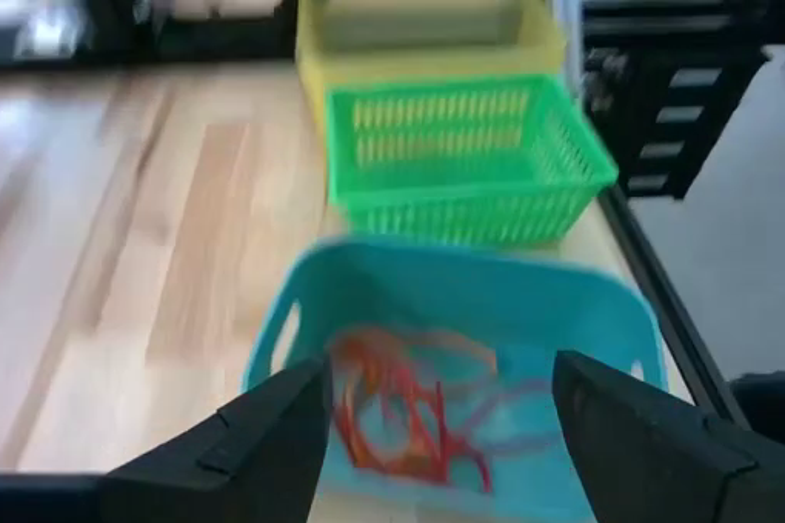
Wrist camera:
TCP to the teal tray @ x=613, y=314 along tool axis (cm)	10.1
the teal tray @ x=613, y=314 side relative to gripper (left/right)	right
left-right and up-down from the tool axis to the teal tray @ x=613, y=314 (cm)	8.1 right, then 3.1 down
